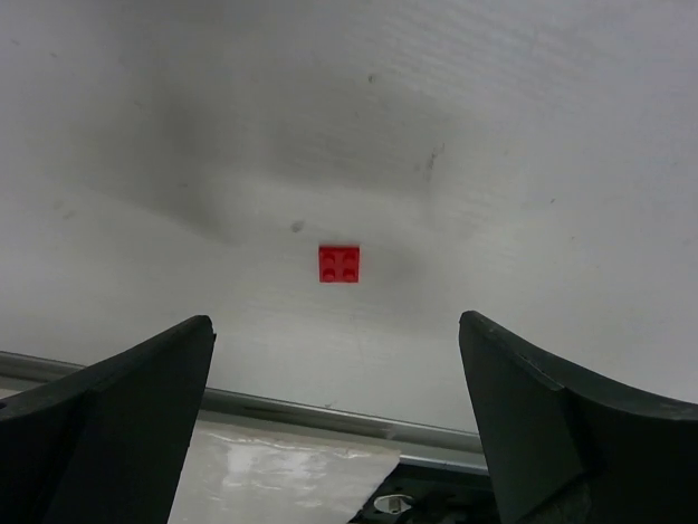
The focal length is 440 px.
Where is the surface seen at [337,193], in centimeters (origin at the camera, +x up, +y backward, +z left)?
(2.4, -15.7, 0.4)

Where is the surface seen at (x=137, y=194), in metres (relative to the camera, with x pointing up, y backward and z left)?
(0.024, -0.157, 0.075)

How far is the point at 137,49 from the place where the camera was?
4.95 inches

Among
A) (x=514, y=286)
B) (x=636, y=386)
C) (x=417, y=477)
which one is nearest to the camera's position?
(x=514, y=286)

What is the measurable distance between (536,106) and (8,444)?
15.1 centimetres

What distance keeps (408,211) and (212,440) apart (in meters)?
0.20

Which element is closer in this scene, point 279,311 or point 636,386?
point 279,311

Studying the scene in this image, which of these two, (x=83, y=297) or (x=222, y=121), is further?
(x=83, y=297)

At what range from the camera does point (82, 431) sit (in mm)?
77

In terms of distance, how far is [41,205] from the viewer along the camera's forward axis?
159 millimetres

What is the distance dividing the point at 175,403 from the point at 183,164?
3.08 inches

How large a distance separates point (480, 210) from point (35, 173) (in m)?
0.16

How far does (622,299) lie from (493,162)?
99 mm

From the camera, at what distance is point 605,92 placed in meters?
0.14

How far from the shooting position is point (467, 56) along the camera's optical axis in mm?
128

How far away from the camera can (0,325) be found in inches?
7.88

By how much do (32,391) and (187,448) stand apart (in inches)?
1.97

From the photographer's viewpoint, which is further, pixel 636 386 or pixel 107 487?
pixel 636 386

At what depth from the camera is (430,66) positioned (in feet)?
0.42

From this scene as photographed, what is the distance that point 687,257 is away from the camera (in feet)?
0.59

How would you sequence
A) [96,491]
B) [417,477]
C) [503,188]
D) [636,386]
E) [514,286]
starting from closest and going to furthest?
[96,491] → [503,188] → [514,286] → [636,386] → [417,477]

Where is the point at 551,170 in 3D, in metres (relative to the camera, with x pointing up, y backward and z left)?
(0.032, -0.152, -0.070)

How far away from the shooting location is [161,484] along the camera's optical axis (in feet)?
0.35
